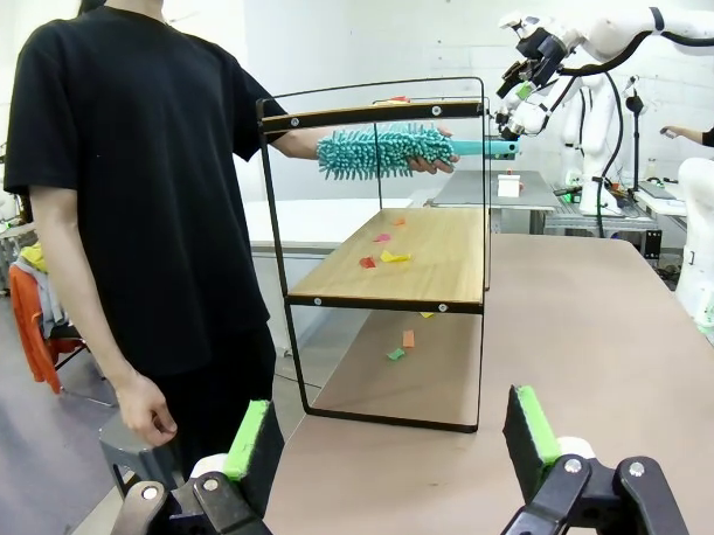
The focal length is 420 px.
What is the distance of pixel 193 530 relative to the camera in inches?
3.51

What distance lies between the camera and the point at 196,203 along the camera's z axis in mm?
622

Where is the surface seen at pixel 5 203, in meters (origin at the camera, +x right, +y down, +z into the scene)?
(-3.486, -0.656, 3.113)

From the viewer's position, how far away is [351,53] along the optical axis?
3.119 meters

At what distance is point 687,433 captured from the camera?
1.163ft

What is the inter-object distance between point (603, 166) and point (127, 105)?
2.054 metres

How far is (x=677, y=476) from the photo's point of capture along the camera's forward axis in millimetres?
307

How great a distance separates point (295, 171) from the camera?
2302 millimetres

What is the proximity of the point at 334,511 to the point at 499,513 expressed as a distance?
6.01 inches

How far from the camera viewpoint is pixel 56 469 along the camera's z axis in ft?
4.304

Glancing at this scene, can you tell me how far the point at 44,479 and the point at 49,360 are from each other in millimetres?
620

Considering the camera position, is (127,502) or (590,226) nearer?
(127,502)

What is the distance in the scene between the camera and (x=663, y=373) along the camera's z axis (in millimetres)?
468

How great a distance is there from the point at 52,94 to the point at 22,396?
2.230 m

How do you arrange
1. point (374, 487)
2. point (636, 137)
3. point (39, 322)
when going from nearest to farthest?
point (374, 487) → point (39, 322) → point (636, 137)

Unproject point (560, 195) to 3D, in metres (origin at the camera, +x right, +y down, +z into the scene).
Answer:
(1.156, -0.414, 2.199)

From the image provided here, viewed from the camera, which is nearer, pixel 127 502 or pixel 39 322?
pixel 127 502

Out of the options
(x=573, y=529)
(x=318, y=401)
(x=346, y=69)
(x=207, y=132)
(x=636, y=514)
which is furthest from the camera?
(x=346, y=69)

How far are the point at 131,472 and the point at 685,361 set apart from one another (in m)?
1.537

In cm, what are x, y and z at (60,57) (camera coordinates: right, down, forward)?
(-39.2, -28.0, 41.0)

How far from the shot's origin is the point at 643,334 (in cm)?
56.8

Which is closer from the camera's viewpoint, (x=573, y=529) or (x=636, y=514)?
(x=636, y=514)

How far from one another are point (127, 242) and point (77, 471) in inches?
56.60
